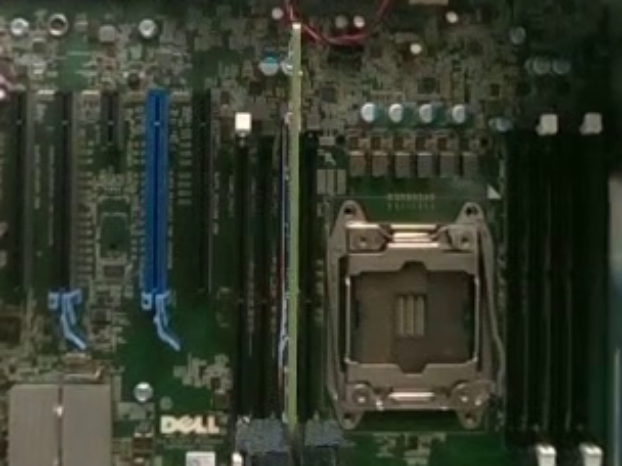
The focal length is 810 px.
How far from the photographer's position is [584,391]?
1.266ft

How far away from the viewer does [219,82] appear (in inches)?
14.23

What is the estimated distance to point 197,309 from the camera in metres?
0.37

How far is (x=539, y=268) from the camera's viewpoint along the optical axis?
1.248 ft

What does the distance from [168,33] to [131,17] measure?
0.061ft

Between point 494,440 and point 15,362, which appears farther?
point 494,440

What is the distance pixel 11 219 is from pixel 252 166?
0.365ft

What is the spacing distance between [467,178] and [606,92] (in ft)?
0.25

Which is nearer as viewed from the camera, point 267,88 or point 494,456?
point 267,88

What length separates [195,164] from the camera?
0.36 m

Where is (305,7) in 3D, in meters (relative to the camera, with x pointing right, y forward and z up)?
(-0.002, 0.359, 0.103)

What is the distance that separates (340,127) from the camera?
14.48 inches

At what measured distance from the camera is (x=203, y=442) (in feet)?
1.23

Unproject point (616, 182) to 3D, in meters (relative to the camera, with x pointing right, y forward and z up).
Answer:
(0.139, 0.377, 0.024)

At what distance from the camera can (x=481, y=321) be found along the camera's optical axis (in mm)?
379

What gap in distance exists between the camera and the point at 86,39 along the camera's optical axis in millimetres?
354

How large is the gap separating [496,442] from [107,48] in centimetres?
25.3

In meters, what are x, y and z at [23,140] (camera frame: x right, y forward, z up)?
(-0.128, 0.348, 0.041)

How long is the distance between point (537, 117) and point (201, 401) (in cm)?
20.1

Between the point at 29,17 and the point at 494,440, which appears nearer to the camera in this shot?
the point at 29,17

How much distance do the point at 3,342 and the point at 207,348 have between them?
0.303 ft
